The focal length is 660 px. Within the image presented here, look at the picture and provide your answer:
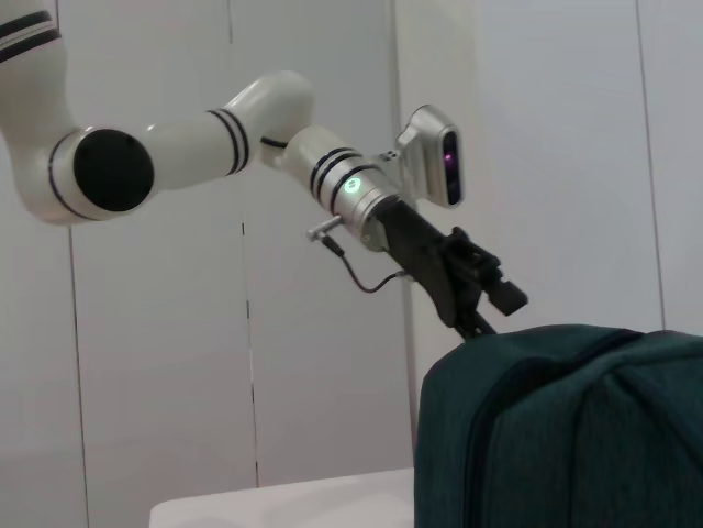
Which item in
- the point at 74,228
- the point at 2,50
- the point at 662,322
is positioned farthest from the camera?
the point at 74,228

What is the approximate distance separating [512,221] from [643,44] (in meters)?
0.32

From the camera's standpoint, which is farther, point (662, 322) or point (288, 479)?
point (288, 479)

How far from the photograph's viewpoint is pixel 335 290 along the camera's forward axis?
1.43 m

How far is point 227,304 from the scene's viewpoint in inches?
55.42

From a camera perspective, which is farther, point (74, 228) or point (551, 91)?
point (74, 228)

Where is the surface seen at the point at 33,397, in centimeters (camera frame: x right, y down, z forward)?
(-66.5, 26.9, 137.3)

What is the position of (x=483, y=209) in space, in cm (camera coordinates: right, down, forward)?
(20.0, -9.1, 106.5)

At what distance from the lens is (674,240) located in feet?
2.29

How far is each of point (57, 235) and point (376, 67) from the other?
0.74m

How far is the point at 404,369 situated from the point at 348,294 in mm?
203

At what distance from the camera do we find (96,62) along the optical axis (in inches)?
53.59

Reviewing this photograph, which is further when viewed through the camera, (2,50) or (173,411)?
(173,411)

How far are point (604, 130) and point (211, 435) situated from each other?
101.0 centimetres

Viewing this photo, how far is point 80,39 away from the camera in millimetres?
1357

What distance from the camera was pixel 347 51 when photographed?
4.624 feet

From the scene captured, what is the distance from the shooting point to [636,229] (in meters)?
0.75

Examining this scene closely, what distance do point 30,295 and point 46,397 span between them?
0.21 m

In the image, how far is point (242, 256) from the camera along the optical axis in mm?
1406

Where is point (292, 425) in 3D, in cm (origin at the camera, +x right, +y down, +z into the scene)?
(-14.2, 34.1, 142.9)

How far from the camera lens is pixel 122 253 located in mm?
1383

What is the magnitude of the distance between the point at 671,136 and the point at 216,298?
967 mm

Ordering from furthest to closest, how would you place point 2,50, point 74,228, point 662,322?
point 74,228 > point 662,322 > point 2,50
